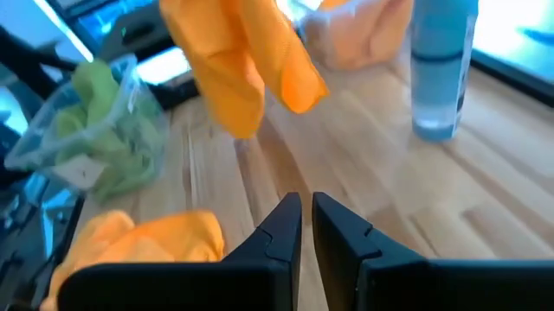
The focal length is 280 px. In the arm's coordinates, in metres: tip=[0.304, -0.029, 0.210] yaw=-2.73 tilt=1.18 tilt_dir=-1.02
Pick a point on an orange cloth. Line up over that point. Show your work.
Orange cloth: pixel (179, 238)
Going straight down, the gripper lands: below the image
Error right in the image ≈ -0.236 m
Error up in the image ≈ 0.137 m
Image right, in the arm's axes = (cos(yaw), sin(yaw)) = (cos(-2.73), sin(-2.73)) = (-0.916, -0.400)
Image up, in the arm's axes = (-sin(yaw), cos(yaw)) = (0.400, -0.916)
Move = error right × image right + error up × image up = -0.236 × (-0.916, -0.400) + 0.137 × (0.400, -0.916) = (0.271, -0.031) m
Goal = tip + move = (0.304, -0.029) + (0.271, -0.031) = (0.575, -0.060) m
Length of the move = √(0.271² + (-0.031)²) = 0.273 m
Lined up already (within 0.02 m)? 0.273 ≥ 0.02, so no
